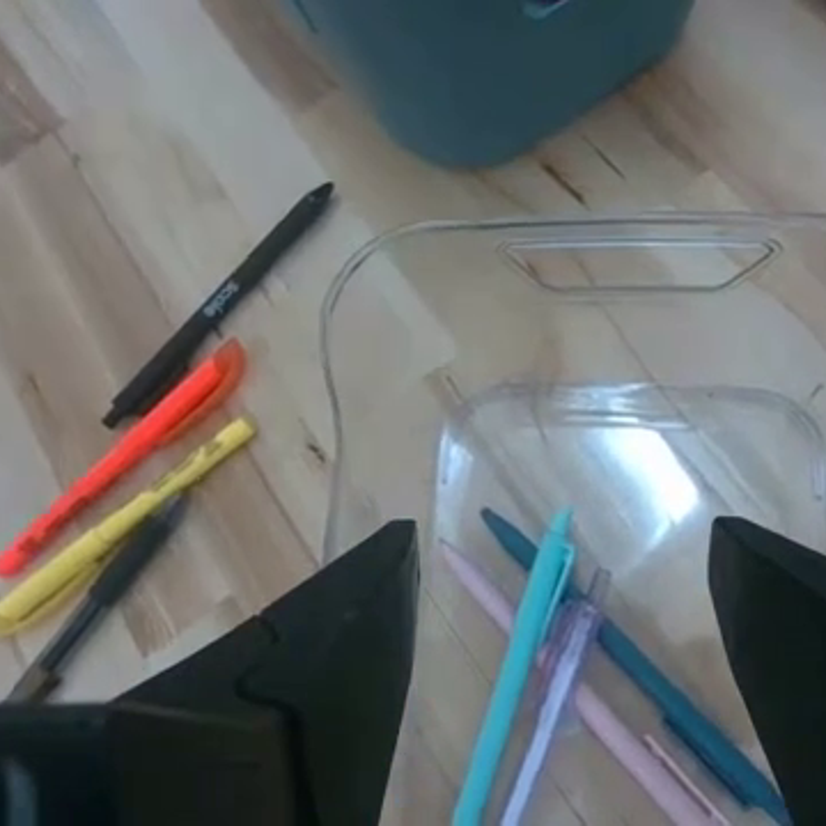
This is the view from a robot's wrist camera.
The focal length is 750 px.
If someone said the teal pen seen at (549, 572) is to the right of the yellow pen seen at (65, 574) in this photo, would they be right? Answer in JSON.
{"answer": "yes"}
To stop the orange pen seen at (207, 386) from being pushed sideways into the yellow pen seen at (65, 574), which side of the orange pen seen at (207, 386) should a stopper go on, left or right, as the camera sees it? Answer in JSON.
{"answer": "left"}
Scanning the image from right to left, is the orange pen seen at (207, 386) passed before the teal pen seen at (549, 572)? Answer in JSON.
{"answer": "no"}
To approach the black pen seen at (157, 377) from its side facing away from the gripper, should you come in from the right or left, in the camera's view? Answer in JSON.
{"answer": "left"}
